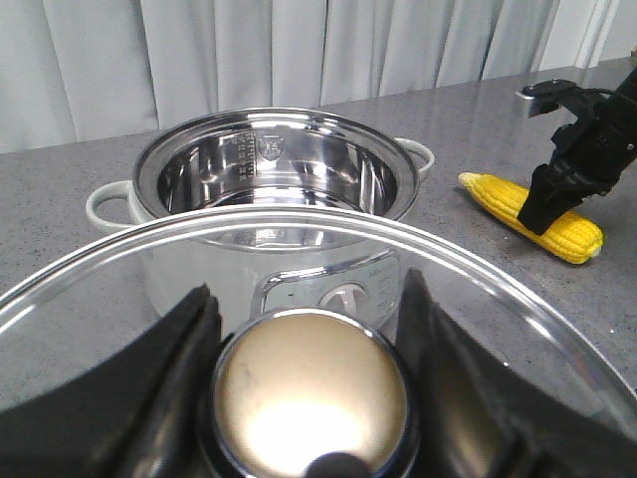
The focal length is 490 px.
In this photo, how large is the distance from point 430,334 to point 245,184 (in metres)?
0.431

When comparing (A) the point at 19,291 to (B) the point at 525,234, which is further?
(B) the point at 525,234

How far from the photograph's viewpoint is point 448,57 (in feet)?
3.132

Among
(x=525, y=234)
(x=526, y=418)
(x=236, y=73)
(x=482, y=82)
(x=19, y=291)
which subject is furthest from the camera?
(x=482, y=82)

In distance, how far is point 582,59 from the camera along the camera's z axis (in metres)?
1.125

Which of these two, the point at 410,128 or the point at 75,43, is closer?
the point at 75,43

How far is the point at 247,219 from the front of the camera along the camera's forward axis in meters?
0.195

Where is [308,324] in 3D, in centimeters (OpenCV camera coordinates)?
(-0.2, 2.3, 10.4)

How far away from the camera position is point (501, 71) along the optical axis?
1.048m

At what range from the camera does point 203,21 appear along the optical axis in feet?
2.299

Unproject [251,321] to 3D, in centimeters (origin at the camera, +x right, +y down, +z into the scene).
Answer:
(-1.4, 2.2, 10.3)

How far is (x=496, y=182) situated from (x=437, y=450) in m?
0.554

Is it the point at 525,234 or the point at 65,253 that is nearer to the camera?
the point at 65,253

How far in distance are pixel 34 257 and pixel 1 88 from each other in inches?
10.45

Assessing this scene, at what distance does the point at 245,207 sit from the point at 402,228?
63mm

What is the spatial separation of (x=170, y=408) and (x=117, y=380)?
1.1 cm

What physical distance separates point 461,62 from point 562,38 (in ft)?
0.915

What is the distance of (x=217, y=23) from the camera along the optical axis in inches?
27.74

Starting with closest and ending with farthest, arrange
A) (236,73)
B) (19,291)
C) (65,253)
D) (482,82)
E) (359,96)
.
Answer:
(19,291) → (65,253) → (236,73) → (359,96) → (482,82)

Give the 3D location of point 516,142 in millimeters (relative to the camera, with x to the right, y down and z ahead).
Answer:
(317, -119, 790)

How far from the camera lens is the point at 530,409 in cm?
7.3

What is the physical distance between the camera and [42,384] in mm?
385

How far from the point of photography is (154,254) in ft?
0.639
